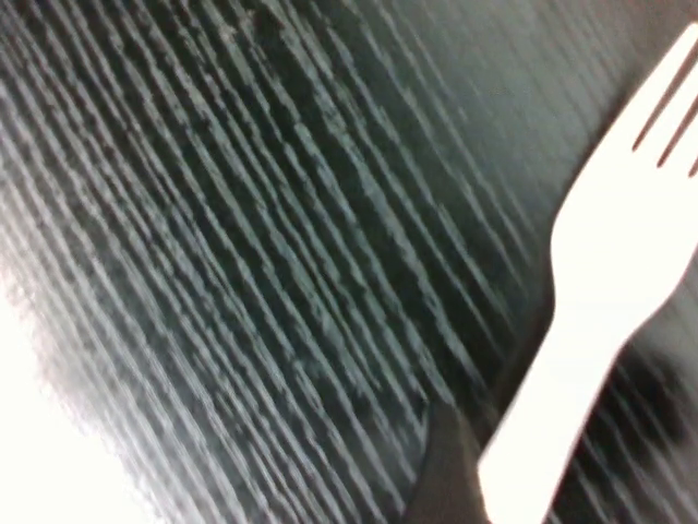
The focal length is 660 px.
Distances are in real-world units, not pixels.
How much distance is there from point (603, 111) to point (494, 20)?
0.095 feet

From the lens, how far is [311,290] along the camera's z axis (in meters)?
0.139

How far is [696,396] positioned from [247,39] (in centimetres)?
11.8

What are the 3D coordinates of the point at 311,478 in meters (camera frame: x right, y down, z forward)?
(-0.005, 0.027, 0.088)

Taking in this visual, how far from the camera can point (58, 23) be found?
0.138m

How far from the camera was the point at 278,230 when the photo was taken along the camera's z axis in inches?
5.47

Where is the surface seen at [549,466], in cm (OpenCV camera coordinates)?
(4.2, 4.0, 13.9)

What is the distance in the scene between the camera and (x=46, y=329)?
5.58 inches

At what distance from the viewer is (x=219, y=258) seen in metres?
0.140

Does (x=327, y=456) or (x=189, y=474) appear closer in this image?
(x=327, y=456)

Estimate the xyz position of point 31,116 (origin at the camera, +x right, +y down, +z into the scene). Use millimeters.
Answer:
(-66, -33, 139)

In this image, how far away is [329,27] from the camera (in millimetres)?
136

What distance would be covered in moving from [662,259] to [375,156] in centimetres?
6.2

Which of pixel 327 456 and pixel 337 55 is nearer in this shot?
pixel 327 456

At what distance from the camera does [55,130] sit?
0.457ft

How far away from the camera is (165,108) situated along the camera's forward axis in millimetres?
138

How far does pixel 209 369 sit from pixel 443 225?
0.190 ft

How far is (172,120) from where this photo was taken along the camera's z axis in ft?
0.454

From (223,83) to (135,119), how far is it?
2.0 cm

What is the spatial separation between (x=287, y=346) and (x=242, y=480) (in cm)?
3.0
